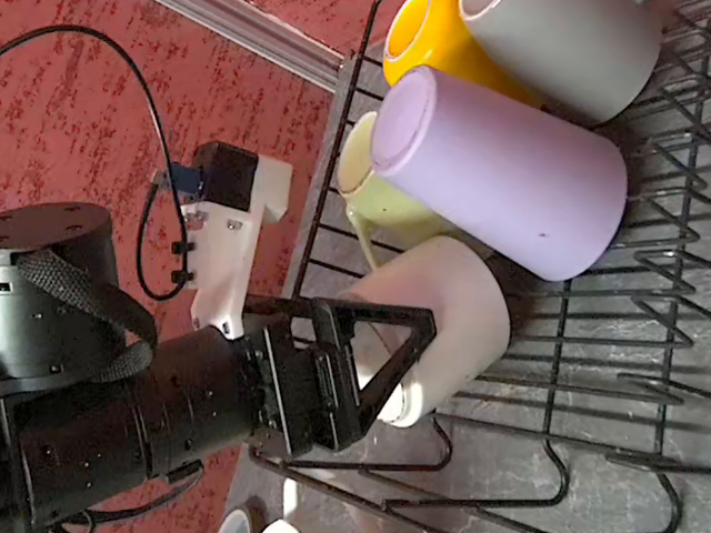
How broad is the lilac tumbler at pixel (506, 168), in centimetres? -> 7.0 centimetres
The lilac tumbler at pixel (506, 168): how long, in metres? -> 0.142 metres
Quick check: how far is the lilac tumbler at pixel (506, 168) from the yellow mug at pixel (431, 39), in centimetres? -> 12.7 centimetres
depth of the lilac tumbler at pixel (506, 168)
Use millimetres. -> 384 millimetres
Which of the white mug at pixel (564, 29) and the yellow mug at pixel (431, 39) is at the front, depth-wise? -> the white mug
